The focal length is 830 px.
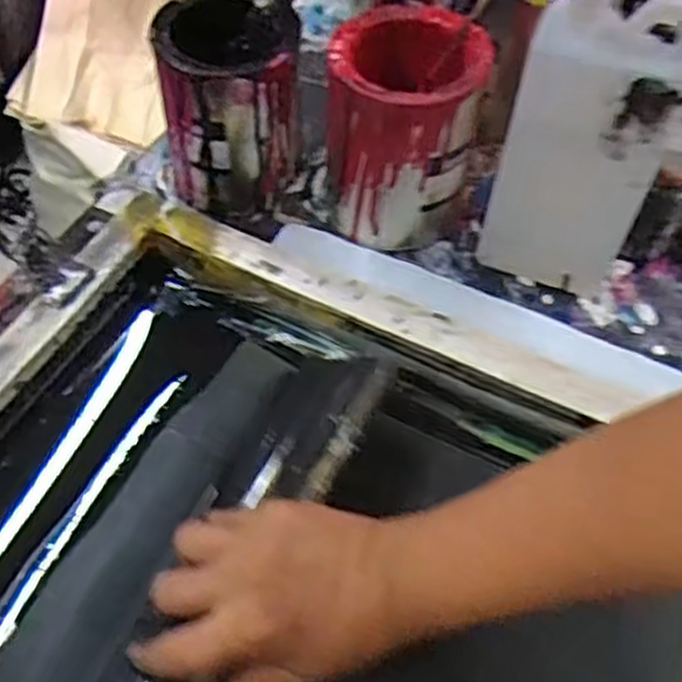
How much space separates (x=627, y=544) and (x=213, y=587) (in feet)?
0.642

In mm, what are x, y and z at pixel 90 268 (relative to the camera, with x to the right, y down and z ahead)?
(-180, -52, 592)

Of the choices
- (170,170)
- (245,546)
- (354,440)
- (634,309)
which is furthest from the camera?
(170,170)

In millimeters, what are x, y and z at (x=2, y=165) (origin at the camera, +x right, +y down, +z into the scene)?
(-766, -397, 1859)

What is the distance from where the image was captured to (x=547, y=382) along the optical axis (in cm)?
54.3

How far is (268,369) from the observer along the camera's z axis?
1.913ft

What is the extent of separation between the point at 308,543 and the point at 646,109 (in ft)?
1.029

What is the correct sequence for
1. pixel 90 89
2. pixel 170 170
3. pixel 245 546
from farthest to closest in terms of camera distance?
pixel 90 89, pixel 170 170, pixel 245 546

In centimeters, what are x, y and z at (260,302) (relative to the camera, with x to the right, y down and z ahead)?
(-5.9, -2.8, 60.9)

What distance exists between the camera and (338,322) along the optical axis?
0.584m

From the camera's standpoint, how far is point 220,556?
0.423m

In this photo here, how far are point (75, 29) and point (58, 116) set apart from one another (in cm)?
23.0

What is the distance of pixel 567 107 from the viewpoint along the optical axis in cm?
50.4

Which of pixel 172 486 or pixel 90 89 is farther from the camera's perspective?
pixel 90 89

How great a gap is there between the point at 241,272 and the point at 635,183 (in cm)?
27.1

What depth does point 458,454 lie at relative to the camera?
0.563 meters

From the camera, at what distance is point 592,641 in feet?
1.516

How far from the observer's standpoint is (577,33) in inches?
18.76

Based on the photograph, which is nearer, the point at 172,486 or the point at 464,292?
the point at 172,486

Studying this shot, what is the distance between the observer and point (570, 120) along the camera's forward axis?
51.1 centimetres

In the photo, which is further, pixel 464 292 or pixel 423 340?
pixel 464 292

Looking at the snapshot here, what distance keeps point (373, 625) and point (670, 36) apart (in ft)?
1.212

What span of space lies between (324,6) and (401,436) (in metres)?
0.507
